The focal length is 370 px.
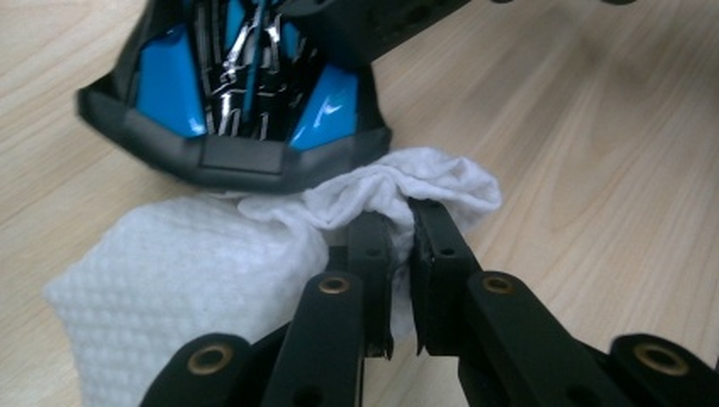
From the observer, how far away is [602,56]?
0.555ft

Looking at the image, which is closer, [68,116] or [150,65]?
[150,65]

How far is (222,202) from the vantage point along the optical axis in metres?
0.092

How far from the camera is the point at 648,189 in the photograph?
0.486 feet

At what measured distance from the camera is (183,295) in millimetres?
80

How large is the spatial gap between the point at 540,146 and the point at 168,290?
0.135 m

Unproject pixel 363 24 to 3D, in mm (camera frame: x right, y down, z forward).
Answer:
(1, -40, 82)

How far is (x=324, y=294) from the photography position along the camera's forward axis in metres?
0.062

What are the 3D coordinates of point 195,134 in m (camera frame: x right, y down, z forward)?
(-0.038, -0.016, 0.085)

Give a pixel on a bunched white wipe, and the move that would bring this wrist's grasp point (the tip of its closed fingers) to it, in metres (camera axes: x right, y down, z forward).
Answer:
(204,272), offset (-0.044, 0.008, -0.031)

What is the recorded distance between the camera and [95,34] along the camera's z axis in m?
0.118

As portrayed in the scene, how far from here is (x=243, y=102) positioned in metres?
0.089

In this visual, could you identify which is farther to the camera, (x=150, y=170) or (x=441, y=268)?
(x=150, y=170)

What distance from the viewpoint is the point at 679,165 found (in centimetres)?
15.7

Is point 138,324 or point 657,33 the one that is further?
point 657,33

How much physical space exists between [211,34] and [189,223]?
4.9 centimetres

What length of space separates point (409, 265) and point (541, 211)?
0.234ft
